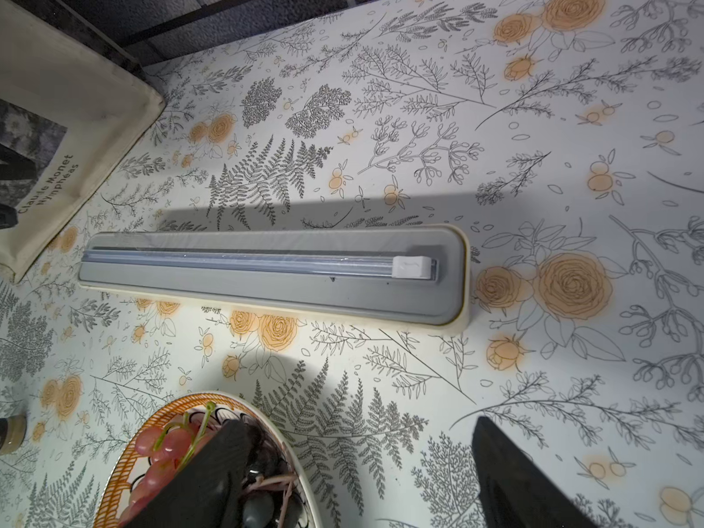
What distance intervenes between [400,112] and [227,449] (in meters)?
0.27

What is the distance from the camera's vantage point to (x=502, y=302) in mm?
192

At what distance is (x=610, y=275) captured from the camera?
174 millimetres

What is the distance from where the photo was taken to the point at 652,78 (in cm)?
19.4

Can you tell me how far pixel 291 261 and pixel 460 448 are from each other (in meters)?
0.15

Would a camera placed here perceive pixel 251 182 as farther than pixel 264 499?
Yes

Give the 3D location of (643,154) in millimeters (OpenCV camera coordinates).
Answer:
(183, -64, 184)

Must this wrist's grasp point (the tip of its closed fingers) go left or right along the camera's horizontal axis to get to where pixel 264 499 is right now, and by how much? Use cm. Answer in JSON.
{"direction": "left", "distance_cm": 5.4}

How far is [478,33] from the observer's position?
25.8 centimetres

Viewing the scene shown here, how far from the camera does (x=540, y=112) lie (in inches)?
8.54

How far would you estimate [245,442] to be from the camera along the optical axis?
0.10 meters

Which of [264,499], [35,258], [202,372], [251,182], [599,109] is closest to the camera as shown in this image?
[264,499]

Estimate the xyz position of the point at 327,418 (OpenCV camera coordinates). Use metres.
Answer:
(-0.018, 0.106, 0.216)

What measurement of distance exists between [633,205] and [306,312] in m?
0.21

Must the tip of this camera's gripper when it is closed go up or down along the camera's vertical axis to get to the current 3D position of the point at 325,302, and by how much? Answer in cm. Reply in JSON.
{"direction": "up", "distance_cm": 2.9}

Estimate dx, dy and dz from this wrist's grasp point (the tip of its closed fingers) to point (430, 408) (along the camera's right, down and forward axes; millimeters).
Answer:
(50, 37, 97)

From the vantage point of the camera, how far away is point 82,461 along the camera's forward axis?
304 mm

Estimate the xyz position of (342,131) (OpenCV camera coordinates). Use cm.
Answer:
(-0.8, -11.9, 28.7)

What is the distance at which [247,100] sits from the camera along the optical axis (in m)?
0.36

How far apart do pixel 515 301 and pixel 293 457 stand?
16.7 cm

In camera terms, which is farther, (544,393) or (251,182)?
(251,182)

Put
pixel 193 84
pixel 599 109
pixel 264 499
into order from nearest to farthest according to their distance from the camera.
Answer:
pixel 264 499, pixel 599 109, pixel 193 84

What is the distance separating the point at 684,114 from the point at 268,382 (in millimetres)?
334

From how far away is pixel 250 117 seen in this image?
1.149 feet

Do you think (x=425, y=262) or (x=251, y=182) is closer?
(x=425, y=262)

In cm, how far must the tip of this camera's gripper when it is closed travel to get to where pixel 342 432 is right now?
12.9

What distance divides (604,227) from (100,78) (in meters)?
0.56
